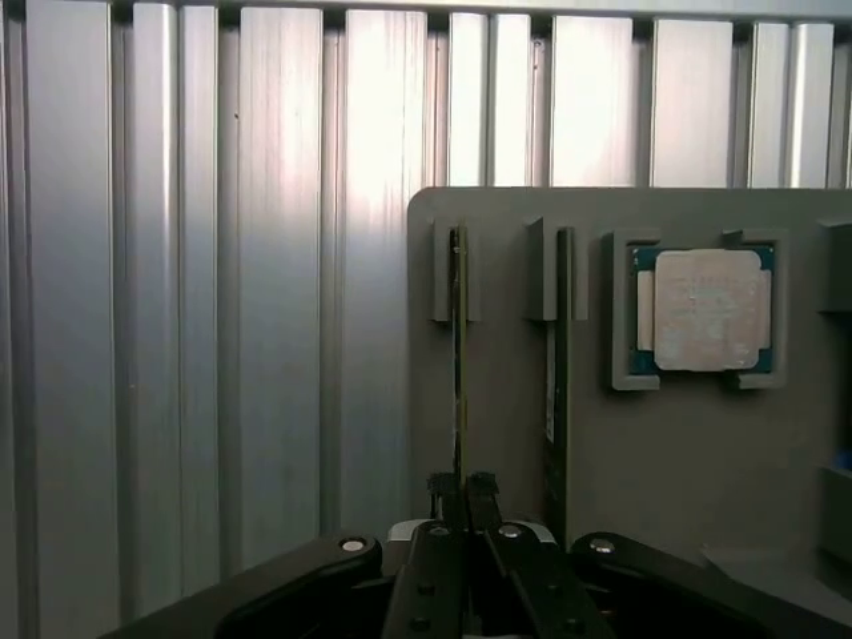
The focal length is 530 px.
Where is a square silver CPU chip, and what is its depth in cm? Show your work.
Pixel: (711, 292)
Edges: (711, 249), (711, 370)
Apparent size = 370 − 249 = 121 px
Real size ≈ 4.3 cm
Distance from the camera = focal length × real size ÷ apparent size = 530 × 4.3 ÷ 121 = 18.8 cm
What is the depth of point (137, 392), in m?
0.203
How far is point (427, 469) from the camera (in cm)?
20.0
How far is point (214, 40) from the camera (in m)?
0.199
